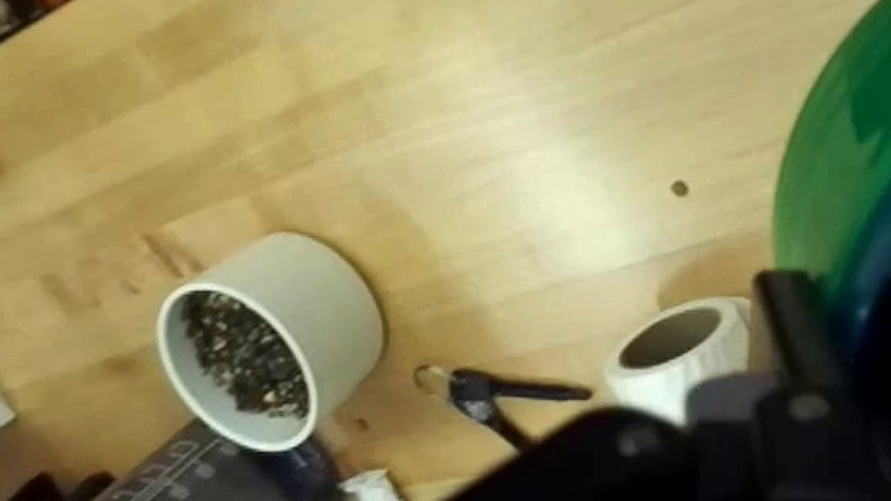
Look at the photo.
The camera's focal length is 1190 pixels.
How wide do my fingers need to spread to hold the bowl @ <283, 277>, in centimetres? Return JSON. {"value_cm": 9.5}
